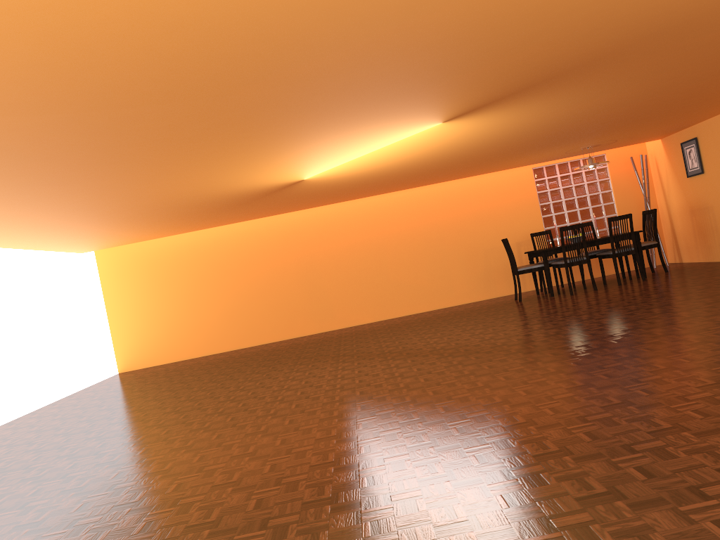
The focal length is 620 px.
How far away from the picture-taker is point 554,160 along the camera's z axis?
8901 mm

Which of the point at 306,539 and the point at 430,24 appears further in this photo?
the point at 430,24

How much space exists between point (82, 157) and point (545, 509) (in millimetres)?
3064

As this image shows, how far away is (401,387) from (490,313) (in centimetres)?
333

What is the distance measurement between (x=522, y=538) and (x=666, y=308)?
12.8ft

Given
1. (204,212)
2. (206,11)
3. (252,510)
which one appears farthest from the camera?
(204,212)

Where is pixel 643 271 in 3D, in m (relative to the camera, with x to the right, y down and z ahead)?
(3.41, 0.01, 7.51)

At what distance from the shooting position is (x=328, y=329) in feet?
29.0

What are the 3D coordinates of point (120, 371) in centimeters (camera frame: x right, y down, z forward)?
(-338, 143, 880)

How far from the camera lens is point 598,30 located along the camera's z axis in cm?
311

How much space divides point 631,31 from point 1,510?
3909mm

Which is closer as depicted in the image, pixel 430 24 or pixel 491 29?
pixel 430 24

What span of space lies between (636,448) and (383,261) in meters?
6.82

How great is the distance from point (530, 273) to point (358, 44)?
22.2 ft

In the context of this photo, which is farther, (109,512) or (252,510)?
(109,512)

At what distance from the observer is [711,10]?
3.15 m

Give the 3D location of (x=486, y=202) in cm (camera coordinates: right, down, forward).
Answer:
(181, -96, 888)

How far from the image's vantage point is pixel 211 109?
10.3ft

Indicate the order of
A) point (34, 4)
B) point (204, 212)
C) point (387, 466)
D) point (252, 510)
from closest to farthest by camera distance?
point (34, 4) → point (252, 510) → point (387, 466) → point (204, 212)

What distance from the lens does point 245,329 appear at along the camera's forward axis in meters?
8.83

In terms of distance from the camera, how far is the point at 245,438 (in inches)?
133

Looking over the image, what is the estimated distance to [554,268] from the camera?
25.1ft

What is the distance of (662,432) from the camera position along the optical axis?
222cm
